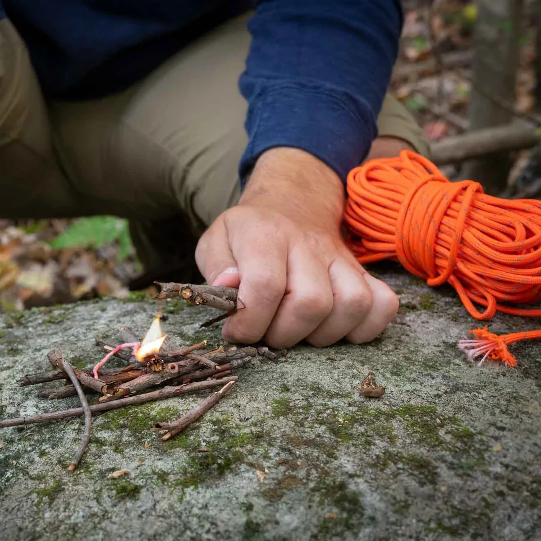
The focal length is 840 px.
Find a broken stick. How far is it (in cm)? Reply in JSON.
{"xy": [84, 410], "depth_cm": 40.1}
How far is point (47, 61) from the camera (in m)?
0.65
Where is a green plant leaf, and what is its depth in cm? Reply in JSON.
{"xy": [95, 234], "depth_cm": 100.9}
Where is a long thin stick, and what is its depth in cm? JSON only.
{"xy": [64, 376], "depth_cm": 42.5}
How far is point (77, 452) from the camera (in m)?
0.38
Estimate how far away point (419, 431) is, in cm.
39.4
